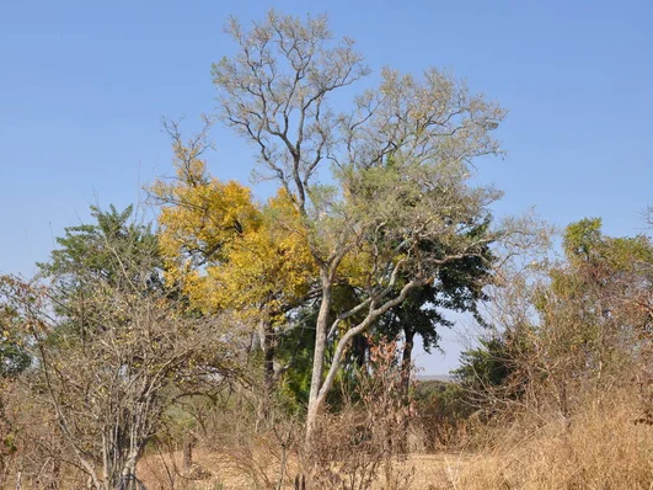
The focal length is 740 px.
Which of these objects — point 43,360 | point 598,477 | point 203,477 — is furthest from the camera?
point 203,477

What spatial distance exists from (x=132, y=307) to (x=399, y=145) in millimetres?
16720

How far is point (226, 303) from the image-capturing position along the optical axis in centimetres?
2133

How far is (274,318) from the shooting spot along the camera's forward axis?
72.2ft

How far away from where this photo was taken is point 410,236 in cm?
2133

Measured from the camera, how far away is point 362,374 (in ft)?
26.1

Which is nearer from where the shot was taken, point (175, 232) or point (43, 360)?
point (43, 360)

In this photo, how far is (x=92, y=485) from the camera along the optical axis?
7.30 meters

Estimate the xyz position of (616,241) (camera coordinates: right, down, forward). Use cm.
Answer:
(1106, -12, 2835)

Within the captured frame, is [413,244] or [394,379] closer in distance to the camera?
[394,379]

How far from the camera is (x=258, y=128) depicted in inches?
919

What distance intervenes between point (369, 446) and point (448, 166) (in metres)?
14.6

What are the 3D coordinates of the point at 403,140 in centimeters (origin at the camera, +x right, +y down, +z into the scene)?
(241, -324, 2306)

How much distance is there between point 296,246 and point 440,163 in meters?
4.95

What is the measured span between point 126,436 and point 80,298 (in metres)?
1.32

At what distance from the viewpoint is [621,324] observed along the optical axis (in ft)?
47.4

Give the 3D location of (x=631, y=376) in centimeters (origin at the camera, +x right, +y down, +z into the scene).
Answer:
(421, 181, 1026)

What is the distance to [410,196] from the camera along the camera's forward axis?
20528 millimetres

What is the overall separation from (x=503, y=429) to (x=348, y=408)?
3145 mm

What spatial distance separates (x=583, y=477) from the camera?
289 inches

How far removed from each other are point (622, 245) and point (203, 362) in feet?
76.7

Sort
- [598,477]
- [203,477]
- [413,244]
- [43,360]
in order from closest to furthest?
[43,360], [598,477], [203,477], [413,244]

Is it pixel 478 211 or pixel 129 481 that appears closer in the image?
pixel 129 481
